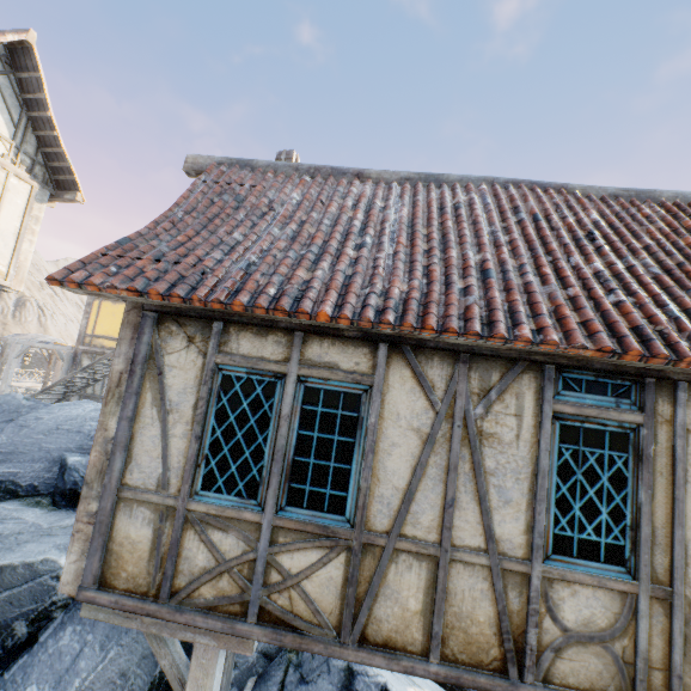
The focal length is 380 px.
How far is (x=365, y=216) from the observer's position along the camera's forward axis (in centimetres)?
529

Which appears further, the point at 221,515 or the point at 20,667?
the point at 20,667

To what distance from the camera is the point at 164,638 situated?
371cm

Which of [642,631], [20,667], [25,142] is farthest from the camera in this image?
[25,142]

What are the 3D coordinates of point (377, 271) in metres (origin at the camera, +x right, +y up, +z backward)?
(0.33, 0.78, -4.07)

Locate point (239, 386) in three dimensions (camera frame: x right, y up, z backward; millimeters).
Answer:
(-1080, -418, -3857)

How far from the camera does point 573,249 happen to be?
4664 millimetres

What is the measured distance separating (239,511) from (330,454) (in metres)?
1.02

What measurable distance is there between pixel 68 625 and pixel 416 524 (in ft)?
14.3

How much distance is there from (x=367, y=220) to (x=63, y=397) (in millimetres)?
17195

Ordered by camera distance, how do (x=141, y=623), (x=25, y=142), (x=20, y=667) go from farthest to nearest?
(x=25, y=142)
(x=20, y=667)
(x=141, y=623)

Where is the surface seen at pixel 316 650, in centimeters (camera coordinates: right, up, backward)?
(-26, -271, -338)

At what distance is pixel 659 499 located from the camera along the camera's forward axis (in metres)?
3.48

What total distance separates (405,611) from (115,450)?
3.17 metres

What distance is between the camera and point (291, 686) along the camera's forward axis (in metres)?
5.69

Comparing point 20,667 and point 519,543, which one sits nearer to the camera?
point 519,543

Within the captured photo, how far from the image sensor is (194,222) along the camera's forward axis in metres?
5.06

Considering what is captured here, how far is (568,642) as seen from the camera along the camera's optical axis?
3336mm

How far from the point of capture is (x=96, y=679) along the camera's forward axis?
14.0 feet

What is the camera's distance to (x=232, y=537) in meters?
3.62

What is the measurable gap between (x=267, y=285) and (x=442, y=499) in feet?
8.66

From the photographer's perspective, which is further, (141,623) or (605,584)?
(141,623)

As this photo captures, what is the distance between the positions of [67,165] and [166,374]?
34.5 ft
